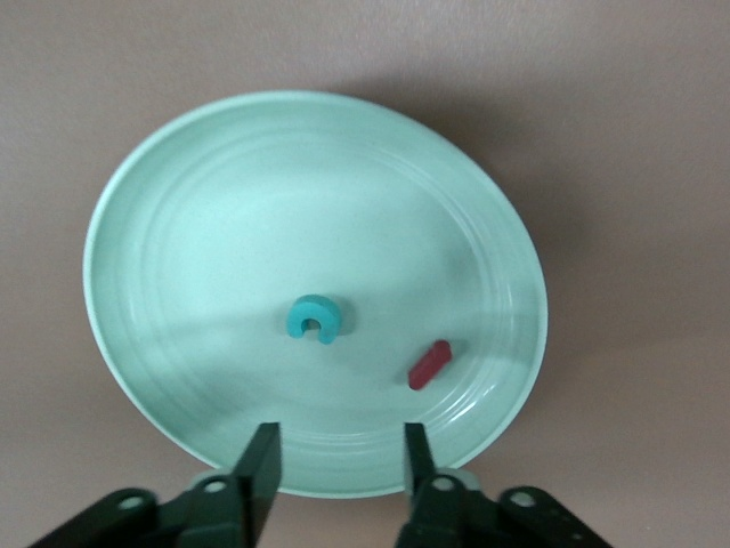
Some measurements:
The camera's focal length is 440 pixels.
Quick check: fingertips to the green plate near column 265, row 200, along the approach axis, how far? 29mm.
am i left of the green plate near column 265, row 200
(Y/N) N
